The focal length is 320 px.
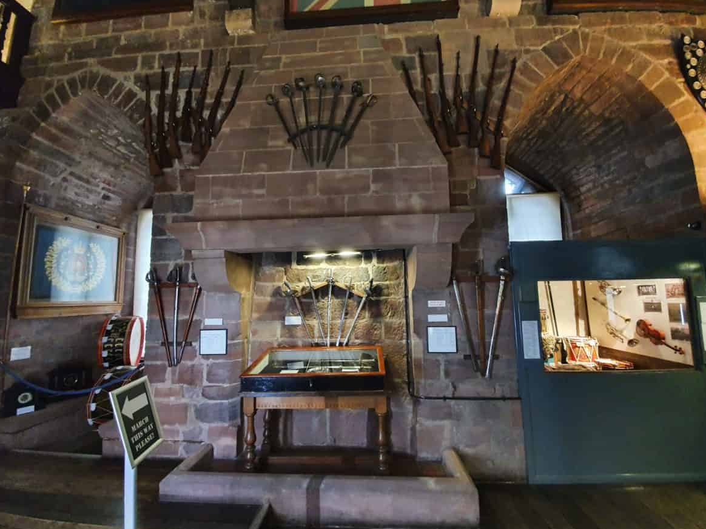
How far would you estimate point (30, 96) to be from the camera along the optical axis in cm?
335

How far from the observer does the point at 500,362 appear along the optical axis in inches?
109

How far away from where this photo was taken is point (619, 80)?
3.03 meters

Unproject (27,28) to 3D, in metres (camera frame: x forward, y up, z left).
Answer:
(3.46, 2.57, 3.54)

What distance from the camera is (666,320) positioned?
294 cm

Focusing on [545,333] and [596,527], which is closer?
[596,527]

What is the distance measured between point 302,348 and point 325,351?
21 centimetres

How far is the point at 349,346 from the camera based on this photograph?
3.12 meters

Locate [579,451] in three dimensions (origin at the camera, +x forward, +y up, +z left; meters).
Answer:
(2.65, -1.51, -1.83)

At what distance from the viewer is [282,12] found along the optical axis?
3.21 meters

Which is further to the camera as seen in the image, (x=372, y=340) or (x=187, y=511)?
(x=372, y=340)

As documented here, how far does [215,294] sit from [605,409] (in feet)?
11.4

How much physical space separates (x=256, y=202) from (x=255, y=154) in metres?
0.45

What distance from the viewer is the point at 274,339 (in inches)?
127

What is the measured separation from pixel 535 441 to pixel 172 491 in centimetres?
278

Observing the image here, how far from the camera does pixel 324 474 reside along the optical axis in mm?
2528

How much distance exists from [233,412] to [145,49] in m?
3.72

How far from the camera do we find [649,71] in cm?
293

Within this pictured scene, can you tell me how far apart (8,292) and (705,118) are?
686 centimetres

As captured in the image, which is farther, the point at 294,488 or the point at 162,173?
the point at 162,173

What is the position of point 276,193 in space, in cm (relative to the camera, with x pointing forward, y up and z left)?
(276, 61, 65)
